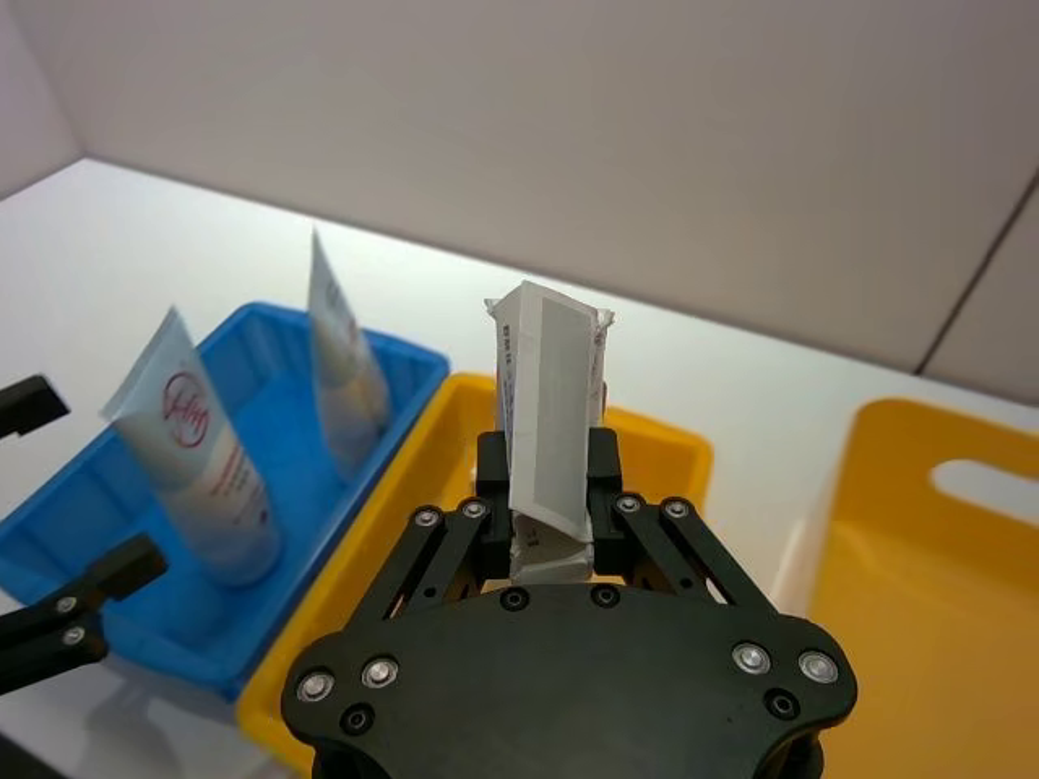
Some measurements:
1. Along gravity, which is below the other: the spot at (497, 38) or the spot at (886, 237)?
the spot at (886, 237)
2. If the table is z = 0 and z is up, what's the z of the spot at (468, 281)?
about 0.0 centimetres
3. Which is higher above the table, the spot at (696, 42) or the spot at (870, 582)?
the spot at (696, 42)
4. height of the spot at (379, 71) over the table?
about 16.6 centimetres
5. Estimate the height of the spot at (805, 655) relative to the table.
about 28.1 centimetres
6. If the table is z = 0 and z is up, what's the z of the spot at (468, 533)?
about 25.9 centimetres
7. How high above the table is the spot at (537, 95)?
about 16.8 centimetres
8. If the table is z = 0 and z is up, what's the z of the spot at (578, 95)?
about 17.3 centimetres
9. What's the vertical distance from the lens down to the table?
about 37.7 centimetres
